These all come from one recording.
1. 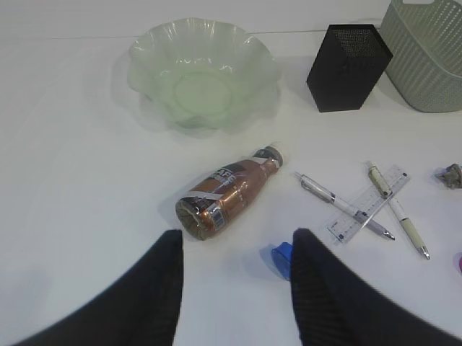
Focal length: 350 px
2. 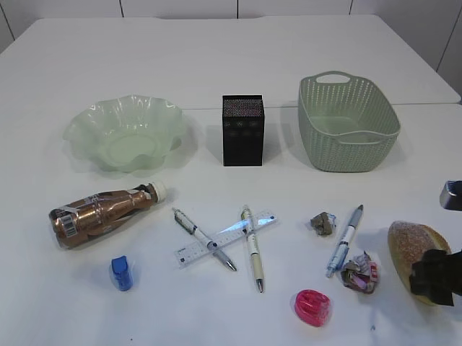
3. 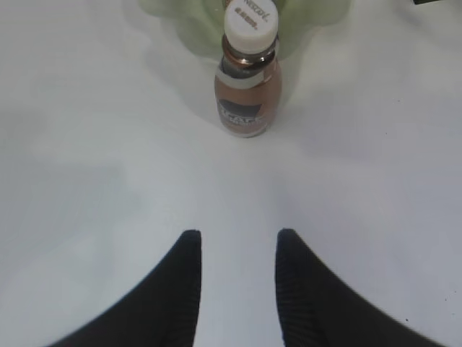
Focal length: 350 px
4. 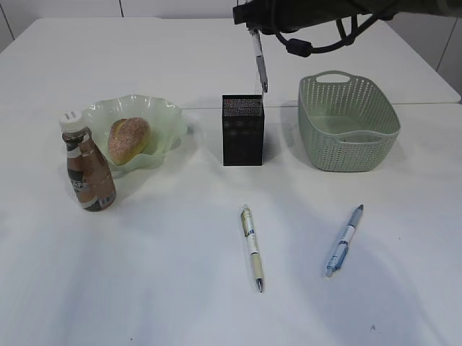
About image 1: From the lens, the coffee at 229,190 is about 0.396m away.
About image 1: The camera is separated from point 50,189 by 0.428m.
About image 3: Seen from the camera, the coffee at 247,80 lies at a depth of 0.254m.
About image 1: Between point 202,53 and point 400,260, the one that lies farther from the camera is point 202,53.
